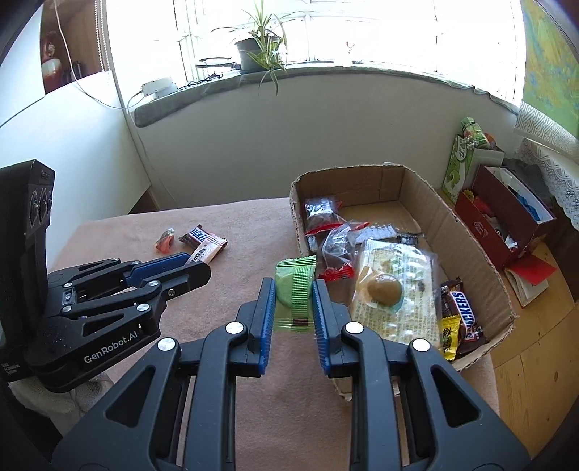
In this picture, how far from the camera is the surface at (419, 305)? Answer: 15.5 centimeters
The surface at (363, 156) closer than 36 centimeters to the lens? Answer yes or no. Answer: No
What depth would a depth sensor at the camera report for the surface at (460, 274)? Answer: 18.5 centimeters
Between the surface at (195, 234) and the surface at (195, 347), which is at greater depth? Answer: The surface at (195, 234)
